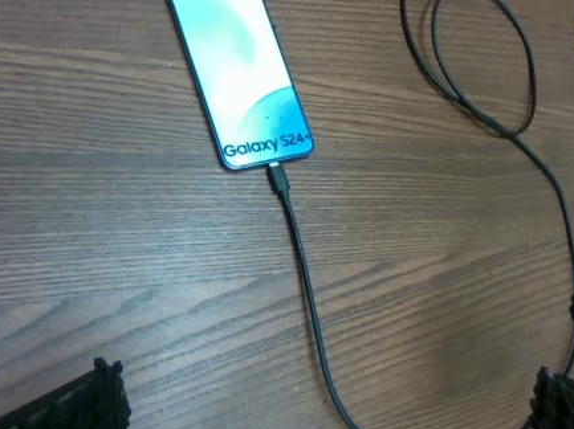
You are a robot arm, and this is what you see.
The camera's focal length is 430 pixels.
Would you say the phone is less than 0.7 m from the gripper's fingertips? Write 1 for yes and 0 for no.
1
